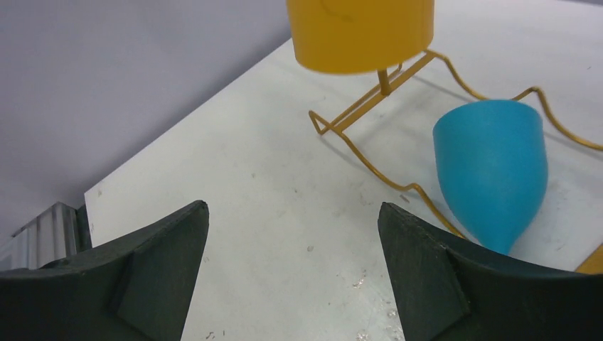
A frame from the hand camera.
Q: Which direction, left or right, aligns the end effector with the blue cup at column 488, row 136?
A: right
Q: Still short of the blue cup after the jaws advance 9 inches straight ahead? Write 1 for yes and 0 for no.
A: 0
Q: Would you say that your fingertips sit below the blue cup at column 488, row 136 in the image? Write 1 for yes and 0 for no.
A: 1
